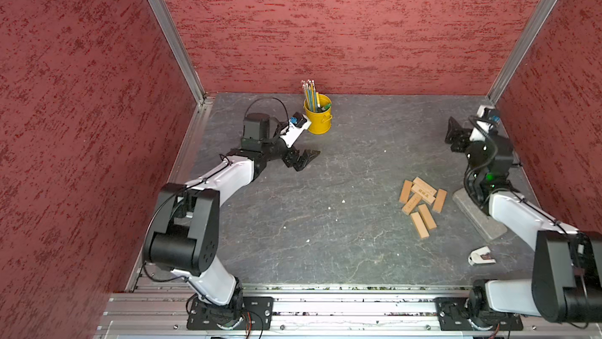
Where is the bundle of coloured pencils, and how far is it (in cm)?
(313, 100), 105.3 cm
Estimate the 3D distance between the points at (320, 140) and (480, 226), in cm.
57.1
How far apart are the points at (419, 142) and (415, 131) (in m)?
0.045
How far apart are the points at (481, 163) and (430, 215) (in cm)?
28.4
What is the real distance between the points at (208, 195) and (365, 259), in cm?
52.5
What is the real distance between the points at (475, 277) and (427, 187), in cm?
26.9
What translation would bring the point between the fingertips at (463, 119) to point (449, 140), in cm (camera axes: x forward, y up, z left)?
-5.1, -5.6, 5.7
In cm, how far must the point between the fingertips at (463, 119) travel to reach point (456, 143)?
10.9
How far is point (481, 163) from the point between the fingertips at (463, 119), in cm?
20.3
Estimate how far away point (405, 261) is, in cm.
84.1
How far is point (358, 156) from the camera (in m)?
1.057
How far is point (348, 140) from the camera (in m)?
1.102
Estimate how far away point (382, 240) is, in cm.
87.7
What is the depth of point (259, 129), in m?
0.736
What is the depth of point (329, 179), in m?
0.998
